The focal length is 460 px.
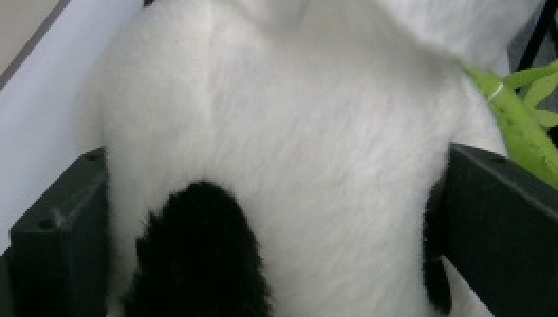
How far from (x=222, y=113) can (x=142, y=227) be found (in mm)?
24

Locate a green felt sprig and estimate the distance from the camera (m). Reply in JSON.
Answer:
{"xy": [525, 110], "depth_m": 0.150}

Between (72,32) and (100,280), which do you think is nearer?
(100,280)

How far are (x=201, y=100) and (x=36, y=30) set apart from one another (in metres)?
0.234

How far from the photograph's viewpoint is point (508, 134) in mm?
149

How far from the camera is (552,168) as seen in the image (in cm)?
14.3

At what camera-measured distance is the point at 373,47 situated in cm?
8.6

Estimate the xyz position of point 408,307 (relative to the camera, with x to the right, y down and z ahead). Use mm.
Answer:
(21, 25, 79)

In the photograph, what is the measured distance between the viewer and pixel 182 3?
8.7 centimetres

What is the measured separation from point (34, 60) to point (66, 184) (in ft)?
0.685

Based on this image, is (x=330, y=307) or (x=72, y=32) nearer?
(x=330, y=307)

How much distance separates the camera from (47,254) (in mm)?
64

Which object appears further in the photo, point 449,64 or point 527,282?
point 449,64

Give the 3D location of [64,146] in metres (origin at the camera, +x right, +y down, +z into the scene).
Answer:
(-0.107, -0.006, 0.221)

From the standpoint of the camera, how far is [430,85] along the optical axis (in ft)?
0.302

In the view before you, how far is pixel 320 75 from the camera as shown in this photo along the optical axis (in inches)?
3.24

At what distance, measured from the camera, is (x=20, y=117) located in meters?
0.228

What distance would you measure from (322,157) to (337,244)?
14mm
